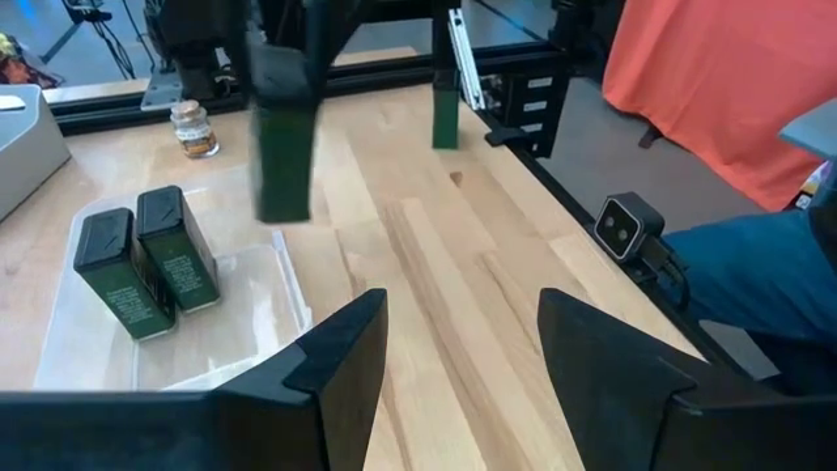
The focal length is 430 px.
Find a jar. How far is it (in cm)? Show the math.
Pixel: (192, 131)
Edges: (176, 136), (208, 124)
Size in the image = sqrt((208 - 176)^2 + (136 - 124)^2) = 34 px
Real size: about 3.9 cm
Distance from the camera = focal length * real size / size in the image = 430 * 3.9 / 34 = 49.3 cm
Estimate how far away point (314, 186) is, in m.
0.475
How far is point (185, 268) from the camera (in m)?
0.314
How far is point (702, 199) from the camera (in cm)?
186.8
